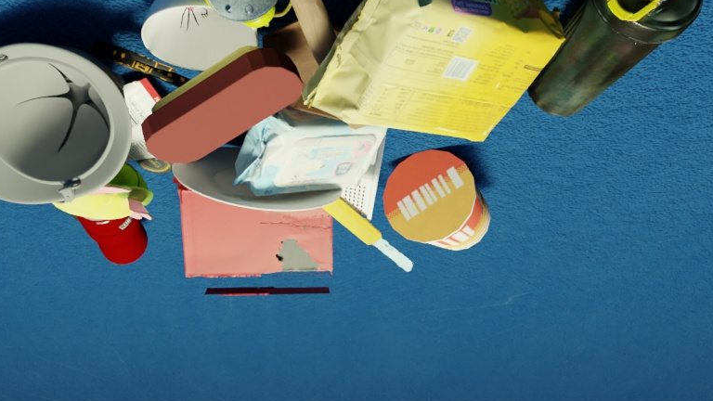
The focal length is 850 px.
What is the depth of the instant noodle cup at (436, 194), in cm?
115.8
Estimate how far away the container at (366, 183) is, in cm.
111.6
